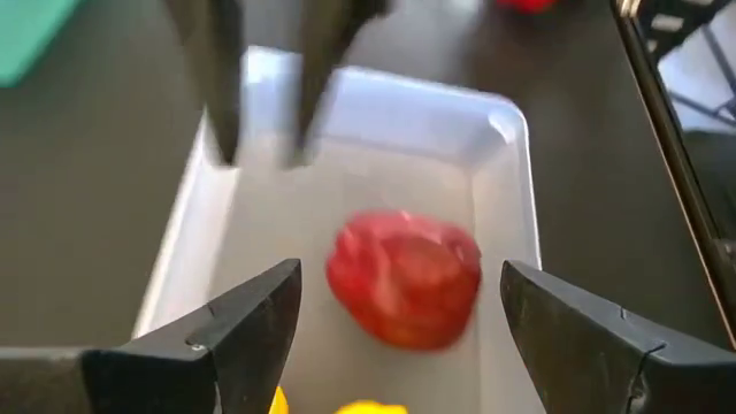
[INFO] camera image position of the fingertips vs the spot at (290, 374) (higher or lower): higher
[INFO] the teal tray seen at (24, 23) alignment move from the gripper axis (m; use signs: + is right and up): [-0.236, 0.088]
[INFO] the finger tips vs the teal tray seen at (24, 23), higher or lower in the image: lower
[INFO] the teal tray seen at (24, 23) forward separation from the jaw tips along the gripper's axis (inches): 6.7
